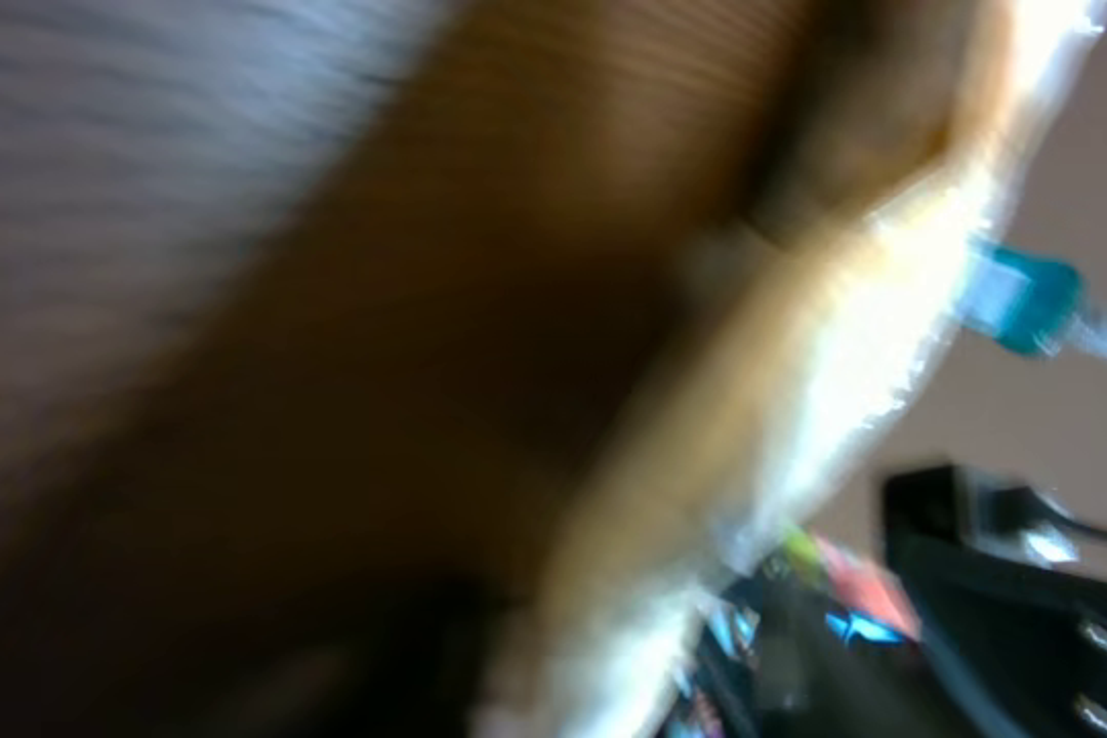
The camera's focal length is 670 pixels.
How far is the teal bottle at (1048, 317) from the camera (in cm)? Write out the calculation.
Real size ≈ 7.1 cm
Edges: (1039, 357), (1063, 260)
Size in pixels = sqrt((1063 - 1039)^2 + (357 - 260)^2) = 100 px
Depth = focal length * real size / size in pixels = 670 * 7.1 / 100 = 47.6 cm
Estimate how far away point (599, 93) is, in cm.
7.2
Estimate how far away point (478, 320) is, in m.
0.070
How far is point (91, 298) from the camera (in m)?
0.036
